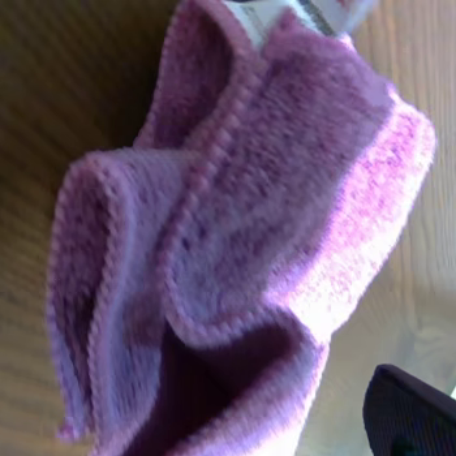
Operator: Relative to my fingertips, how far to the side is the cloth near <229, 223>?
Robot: Estimate: 1.2 cm to the right.
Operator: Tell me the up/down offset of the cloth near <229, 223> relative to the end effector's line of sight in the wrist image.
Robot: Approximately 4.0 cm up.
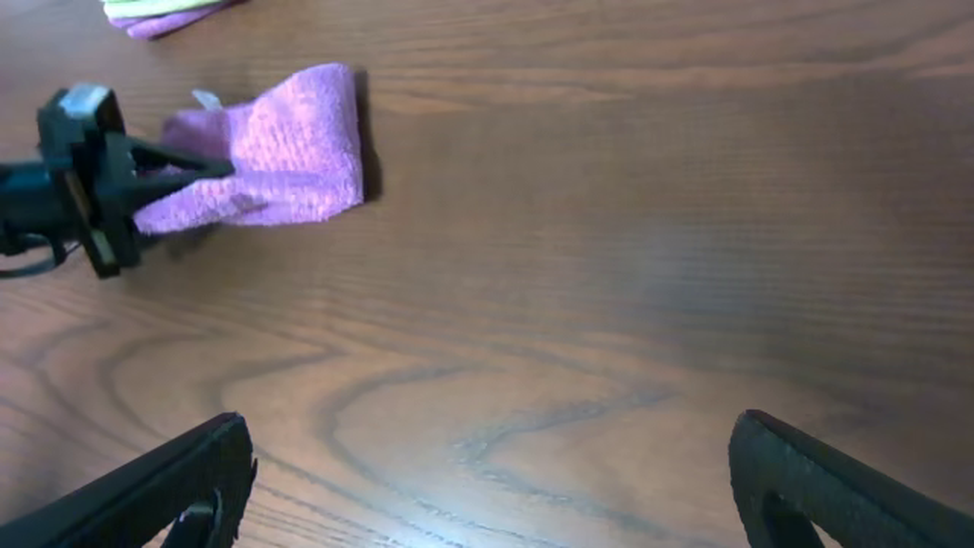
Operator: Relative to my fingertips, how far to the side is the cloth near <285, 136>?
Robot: Estimate: 14.4 cm to the left.
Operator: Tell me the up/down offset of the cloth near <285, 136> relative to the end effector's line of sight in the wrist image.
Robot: Approximately 1.3 cm up.
